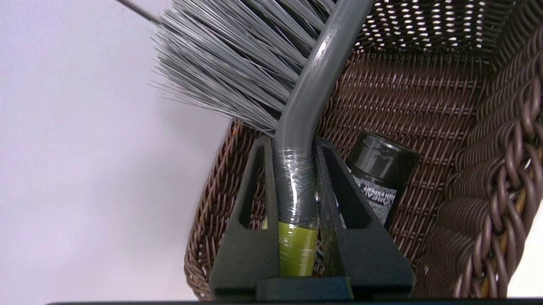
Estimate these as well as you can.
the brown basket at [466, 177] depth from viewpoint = 17.3 centimeters
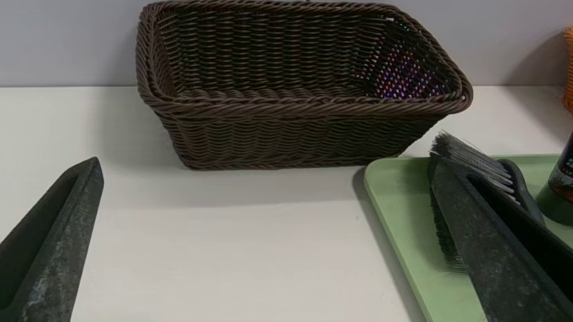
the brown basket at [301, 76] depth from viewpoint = 55.4 centimeters
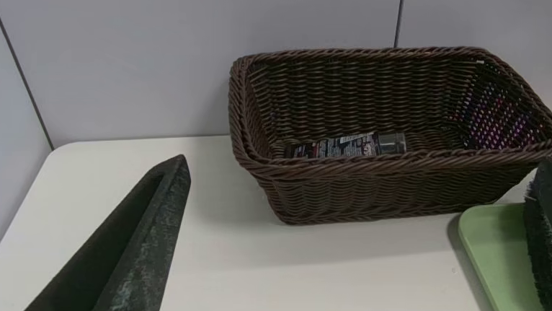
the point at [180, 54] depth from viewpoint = 51.4 centimeters
